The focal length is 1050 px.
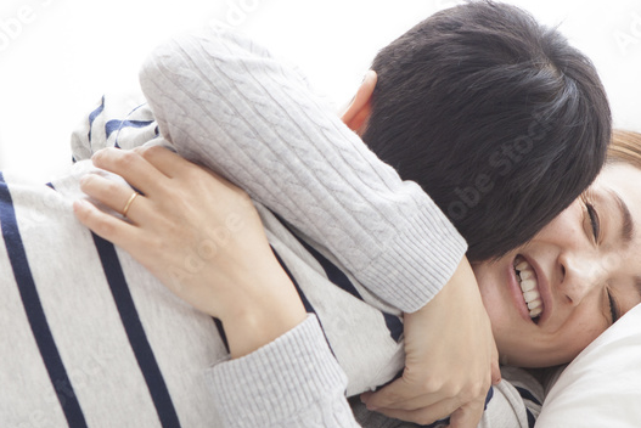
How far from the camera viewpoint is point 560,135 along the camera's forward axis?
1.00 m

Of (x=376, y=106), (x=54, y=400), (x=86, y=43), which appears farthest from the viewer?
(x=86, y=43)

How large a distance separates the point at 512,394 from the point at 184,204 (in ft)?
1.50

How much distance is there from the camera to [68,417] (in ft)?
2.95

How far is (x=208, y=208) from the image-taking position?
3.12ft

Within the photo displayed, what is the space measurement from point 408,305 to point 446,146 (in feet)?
0.53

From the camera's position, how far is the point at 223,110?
972mm

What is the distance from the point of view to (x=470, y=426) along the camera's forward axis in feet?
3.51

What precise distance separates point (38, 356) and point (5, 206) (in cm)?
15

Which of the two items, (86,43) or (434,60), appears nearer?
(434,60)

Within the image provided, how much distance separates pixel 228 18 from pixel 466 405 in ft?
4.85

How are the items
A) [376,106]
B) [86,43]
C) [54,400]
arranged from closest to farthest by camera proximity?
1. [54,400]
2. [376,106]
3. [86,43]

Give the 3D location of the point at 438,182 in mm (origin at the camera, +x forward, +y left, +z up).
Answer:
(1026, -116, 30)

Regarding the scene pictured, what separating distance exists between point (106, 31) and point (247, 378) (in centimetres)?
179

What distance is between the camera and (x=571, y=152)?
40.1 inches

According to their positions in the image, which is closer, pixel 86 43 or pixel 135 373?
pixel 135 373

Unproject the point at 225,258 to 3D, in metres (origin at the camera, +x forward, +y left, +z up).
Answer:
(0.91, 0.08, -0.04)

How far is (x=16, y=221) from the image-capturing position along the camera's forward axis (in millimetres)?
942

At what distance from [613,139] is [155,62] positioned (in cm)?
62

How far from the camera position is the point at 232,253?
3.01 ft

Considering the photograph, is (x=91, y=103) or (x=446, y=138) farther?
(x=91, y=103)

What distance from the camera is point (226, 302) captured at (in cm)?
90

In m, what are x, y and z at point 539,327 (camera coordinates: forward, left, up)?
(1.16, -0.24, -0.13)
